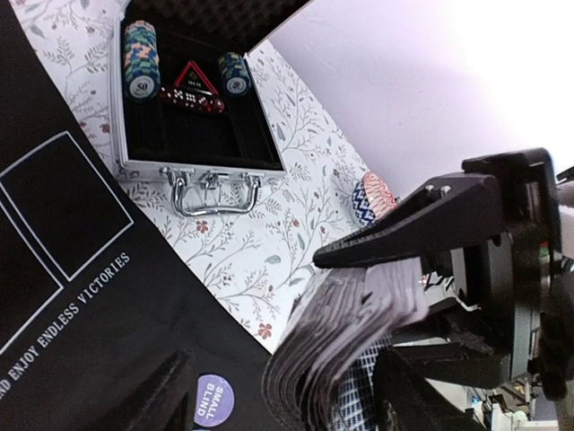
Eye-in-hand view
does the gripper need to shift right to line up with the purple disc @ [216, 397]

no

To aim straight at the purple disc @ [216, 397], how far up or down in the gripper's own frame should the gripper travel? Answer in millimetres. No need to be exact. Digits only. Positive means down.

148

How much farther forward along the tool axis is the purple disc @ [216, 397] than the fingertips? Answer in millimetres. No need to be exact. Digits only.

69

